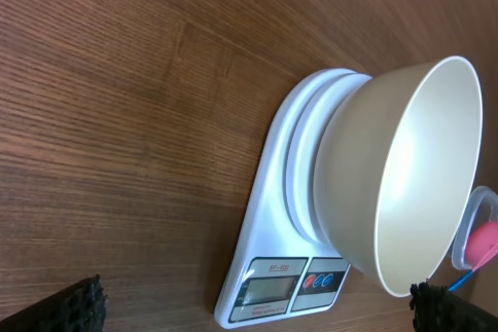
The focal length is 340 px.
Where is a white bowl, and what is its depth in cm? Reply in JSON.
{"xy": [416, 186], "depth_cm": 30.2}
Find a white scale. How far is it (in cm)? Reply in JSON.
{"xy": [285, 277], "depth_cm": 27.3}
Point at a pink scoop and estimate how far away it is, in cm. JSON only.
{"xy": [491, 236], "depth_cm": 47.3}
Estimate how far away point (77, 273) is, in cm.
18.1
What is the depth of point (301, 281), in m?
0.29
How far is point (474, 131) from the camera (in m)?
0.27
